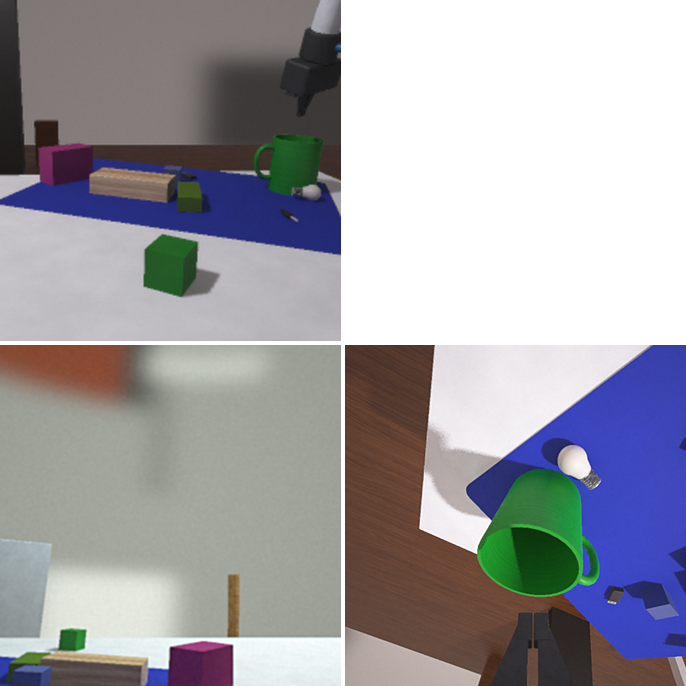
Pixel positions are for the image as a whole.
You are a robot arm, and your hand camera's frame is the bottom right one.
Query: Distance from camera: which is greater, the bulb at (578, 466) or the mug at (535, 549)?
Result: The mug is the farther one.
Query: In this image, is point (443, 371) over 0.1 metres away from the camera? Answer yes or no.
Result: Yes
